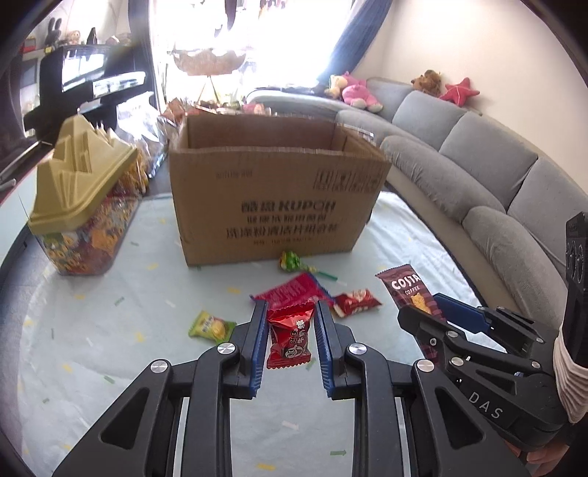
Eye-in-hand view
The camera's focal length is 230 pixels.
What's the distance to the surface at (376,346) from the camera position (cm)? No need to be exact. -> 22
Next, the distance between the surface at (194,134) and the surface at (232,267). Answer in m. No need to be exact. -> 0.19
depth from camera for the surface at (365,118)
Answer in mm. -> 1374
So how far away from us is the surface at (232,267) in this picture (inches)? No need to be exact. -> 11
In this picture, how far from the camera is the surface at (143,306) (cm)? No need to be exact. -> 21
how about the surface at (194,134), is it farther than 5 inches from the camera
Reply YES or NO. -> YES
